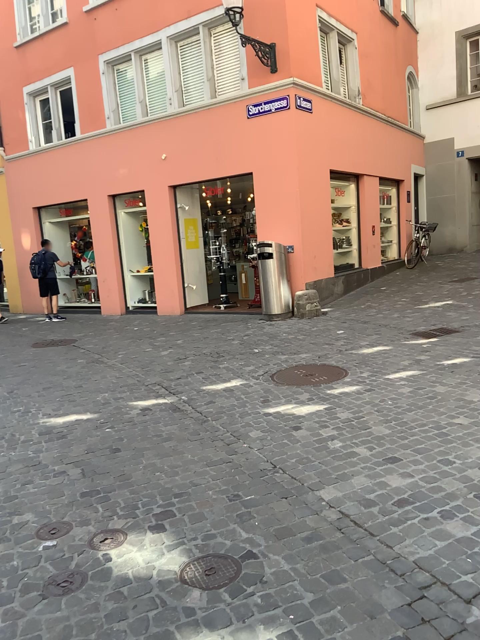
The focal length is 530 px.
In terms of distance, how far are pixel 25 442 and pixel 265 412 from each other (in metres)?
1.81

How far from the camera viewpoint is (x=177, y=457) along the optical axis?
345 centimetres

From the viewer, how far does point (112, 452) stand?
360 cm

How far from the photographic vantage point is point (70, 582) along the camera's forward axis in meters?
2.18

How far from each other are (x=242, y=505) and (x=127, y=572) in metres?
0.73

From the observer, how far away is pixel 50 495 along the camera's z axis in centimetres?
300

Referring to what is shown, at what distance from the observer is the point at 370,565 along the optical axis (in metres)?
2.17

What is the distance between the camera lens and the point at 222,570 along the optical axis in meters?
2.20

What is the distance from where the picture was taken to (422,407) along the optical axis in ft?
12.8

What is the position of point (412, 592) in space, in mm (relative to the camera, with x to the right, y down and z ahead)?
(637, 1020, 1986)

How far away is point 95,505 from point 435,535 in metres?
1.70

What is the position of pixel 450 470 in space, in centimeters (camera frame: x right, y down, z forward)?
(113, 82, 288)

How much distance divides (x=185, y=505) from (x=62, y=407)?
2.38 meters

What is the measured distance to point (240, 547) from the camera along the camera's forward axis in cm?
236

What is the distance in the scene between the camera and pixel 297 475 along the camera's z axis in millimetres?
3064

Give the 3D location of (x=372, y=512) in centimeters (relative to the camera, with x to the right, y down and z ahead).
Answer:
(63, 94, 257)
